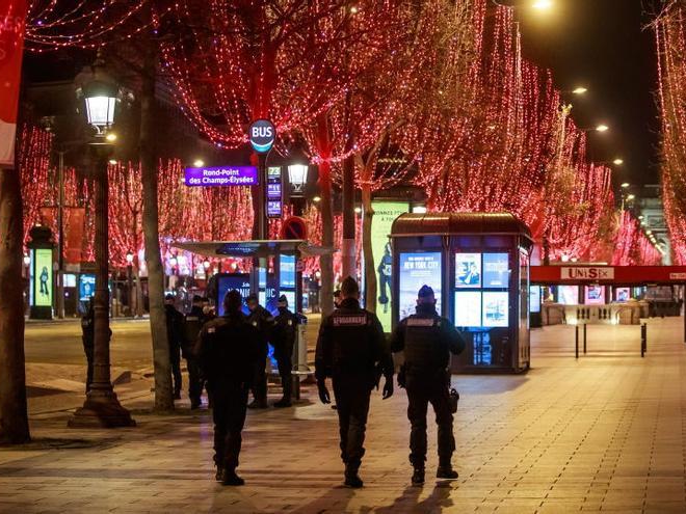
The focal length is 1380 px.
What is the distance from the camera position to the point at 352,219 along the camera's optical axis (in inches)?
1332

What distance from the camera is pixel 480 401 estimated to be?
934 inches

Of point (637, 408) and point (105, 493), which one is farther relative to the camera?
point (637, 408)

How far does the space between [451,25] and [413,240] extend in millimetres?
12054

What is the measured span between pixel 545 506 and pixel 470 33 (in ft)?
115

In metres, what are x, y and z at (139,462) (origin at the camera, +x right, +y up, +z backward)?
(-2.24, -2.26, -15.19)

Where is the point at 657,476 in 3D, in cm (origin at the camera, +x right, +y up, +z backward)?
(308, -215, -1350)

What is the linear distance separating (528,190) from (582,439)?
45.7 meters

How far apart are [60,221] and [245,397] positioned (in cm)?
6429

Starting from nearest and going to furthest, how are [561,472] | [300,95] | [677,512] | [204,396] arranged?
[677,512] < [561,472] < [204,396] < [300,95]

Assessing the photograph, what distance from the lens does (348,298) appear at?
1338 cm

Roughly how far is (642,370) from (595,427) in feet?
49.9

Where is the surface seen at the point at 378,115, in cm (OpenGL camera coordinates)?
(99, 391, -3812)

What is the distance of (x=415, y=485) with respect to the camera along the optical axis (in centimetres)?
1314

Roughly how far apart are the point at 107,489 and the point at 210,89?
97.1ft

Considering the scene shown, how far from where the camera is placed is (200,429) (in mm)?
19494

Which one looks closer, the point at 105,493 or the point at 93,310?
the point at 105,493

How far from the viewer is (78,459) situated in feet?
50.9

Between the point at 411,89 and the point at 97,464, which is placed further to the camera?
the point at 411,89

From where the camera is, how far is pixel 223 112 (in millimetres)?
37046

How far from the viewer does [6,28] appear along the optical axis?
14555 mm

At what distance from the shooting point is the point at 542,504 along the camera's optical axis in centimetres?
1177

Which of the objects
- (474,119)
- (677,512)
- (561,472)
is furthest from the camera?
(474,119)
